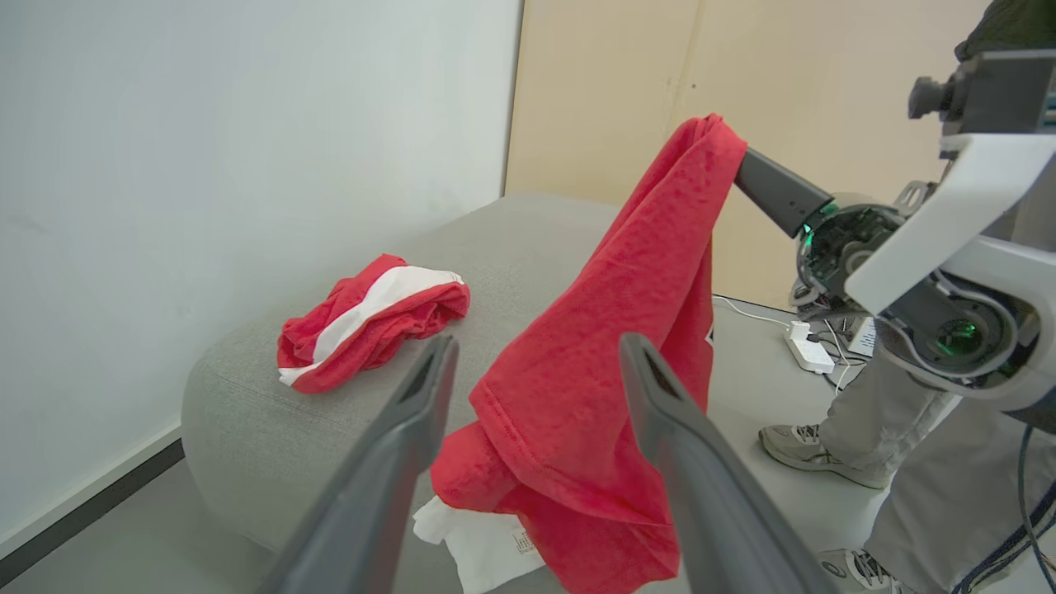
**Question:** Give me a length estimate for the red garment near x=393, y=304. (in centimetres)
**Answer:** 21.1

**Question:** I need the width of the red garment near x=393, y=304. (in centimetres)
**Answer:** 9.8

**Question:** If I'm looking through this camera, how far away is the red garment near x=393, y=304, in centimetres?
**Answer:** 40.8

